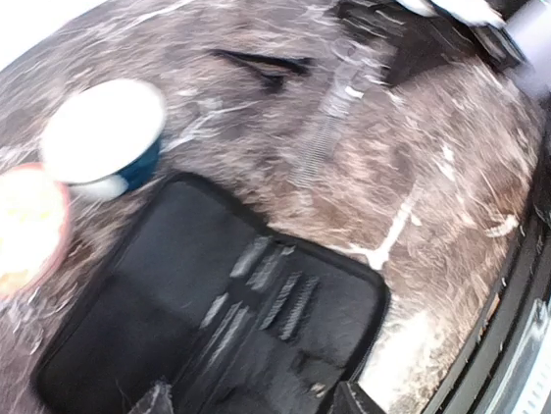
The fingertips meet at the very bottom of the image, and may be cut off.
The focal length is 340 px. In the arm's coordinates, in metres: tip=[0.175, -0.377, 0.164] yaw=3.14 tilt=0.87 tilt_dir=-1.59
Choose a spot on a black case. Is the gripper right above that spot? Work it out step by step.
Black case: pixel (240, 314)
Spot straight below the gripper: (251, 385)
Gap right in the picture ≈ -0.007 m
Gap up in the picture ≈ 0.054 m
Picture right, in the arm's axes = (cos(yaw), sin(yaw)) = (cos(3.14), sin(3.14)) = (-1.000, 0.002)
Picture up, in the arm's axes = (-sin(yaw), cos(yaw)) = (-0.002, -1.000)
Move = gap right · picture right + gap up · picture up = -0.007 · (-1.000, 0.002) + 0.054 · (-0.002, -1.000) = (0.007, -0.054) m
New position = tip + move = (0.175, -0.377) + (0.007, -0.054) = (0.182, -0.431) m
Distance to move = √(0.007² + (-0.054)²) = 0.054 m
Lined up (within 0.02 m)? 0.054 ≥ 0.02, so no
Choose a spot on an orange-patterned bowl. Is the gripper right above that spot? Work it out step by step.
Orange-patterned bowl: pixel (14, 238)
Spot straight below the gripper: (251, 385)
Gap right in the picture ≈ -0.186 m
Gap up in the picture ≈ 0.097 m
Picture right, in the arm's axes = (cos(yaw), sin(yaw)) = (cos(3.14), sin(3.14)) = (-1.000, 0.002)
Picture up, in the arm's axes = (-sin(yaw), cos(yaw)) = (-0.002, -1.000)
Move = gap right · picture right + gap up · picture up = -0.186 · (-1.000, 0.002) + 0.097 · (-0.002, -1.000) = (0.186, -0.097) m
New position = tip + move = (0.175, -0.377) + (0.186, -0.097) = (0.361, -0.474) m
Distance to move = √(0.186² + (-0.097)²) = 0.210 m
Lined up (within 0.02 m)? 0.210 ≥ 0.02, so no
